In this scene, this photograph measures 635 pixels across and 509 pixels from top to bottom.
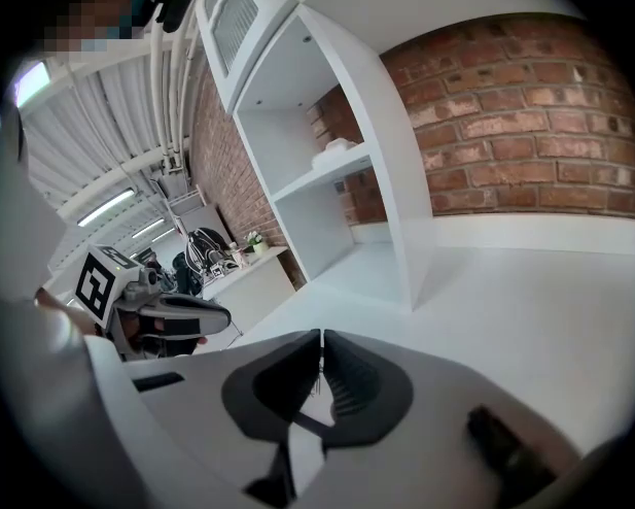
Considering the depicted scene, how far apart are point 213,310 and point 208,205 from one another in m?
2.436

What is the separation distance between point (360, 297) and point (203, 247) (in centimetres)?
128.3

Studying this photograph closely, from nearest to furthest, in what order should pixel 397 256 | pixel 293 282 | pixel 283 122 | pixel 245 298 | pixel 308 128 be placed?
pixel 397 256 → pixel 283 122 → pixel 308 128 → pixel 245 298 → pixel 293 282

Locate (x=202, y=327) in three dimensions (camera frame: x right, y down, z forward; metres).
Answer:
(-0.128, 0.080, 0.140)

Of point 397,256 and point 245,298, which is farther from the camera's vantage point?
point 245,298

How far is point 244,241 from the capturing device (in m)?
1.902

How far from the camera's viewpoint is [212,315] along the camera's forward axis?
15.1 cm

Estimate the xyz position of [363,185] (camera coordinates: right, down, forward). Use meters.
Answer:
(0.158, -0.236, 0.493)

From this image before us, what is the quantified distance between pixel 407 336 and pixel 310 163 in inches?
18.25

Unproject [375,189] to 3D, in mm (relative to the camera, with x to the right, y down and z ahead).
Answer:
(189, -217, 471)

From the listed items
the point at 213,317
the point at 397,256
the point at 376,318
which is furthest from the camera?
the point at 376,318

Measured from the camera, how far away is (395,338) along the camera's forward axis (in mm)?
196

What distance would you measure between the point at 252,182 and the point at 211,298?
0.798m

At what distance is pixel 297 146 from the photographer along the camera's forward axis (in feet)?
1.235

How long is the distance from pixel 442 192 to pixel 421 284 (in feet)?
0.926

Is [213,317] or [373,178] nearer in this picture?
[213,317]

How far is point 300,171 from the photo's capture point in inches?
15.20

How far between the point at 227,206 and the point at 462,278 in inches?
82.60

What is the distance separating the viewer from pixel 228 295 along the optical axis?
828 mm

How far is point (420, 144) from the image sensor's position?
309 mm

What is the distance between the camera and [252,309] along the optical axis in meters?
0.926

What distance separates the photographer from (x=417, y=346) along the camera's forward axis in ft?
0.555

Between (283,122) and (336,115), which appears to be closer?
(283,122)
